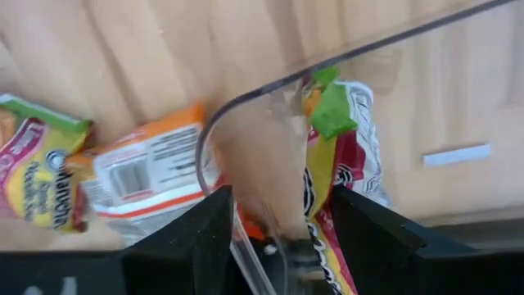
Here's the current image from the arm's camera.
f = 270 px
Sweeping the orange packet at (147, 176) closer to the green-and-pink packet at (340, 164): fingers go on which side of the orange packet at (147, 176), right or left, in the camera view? Left
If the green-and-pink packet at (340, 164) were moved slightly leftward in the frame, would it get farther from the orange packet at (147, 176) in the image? No
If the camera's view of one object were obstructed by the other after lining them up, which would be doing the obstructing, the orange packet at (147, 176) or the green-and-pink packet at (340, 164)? The green-and-pink packet
